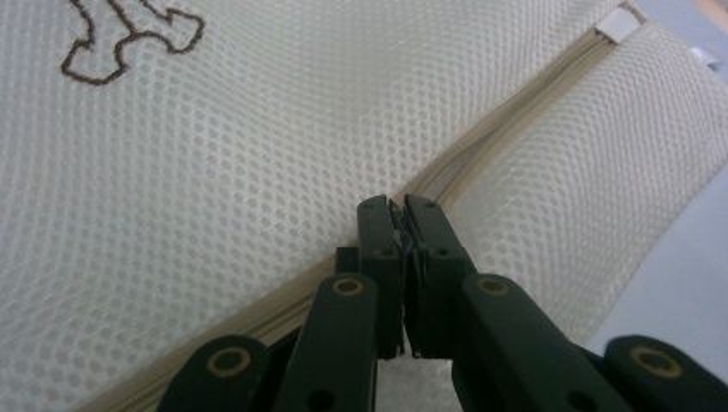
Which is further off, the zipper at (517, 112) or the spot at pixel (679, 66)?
spot at pixel (679, 66)
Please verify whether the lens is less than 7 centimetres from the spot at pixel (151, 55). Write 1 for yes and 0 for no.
0
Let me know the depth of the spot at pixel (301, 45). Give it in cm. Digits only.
13.8
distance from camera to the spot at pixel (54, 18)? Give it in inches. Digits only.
4.5
